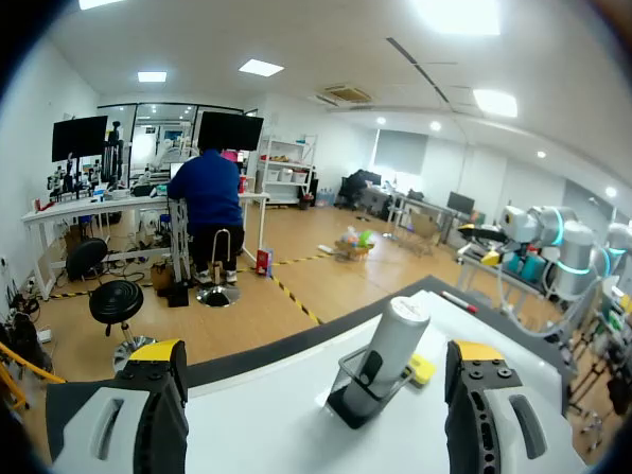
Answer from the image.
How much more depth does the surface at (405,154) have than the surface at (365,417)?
approx. 4.85 m

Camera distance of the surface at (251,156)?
approx. 4.47 m

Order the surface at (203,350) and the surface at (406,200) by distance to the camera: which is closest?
the surface at (203,350)

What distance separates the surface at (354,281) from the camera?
approx. 2.31 m

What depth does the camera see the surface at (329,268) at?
approx. 2.48 m

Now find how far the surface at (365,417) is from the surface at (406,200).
approx. 5.19 m

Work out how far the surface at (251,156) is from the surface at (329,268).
approx. 3.27 m

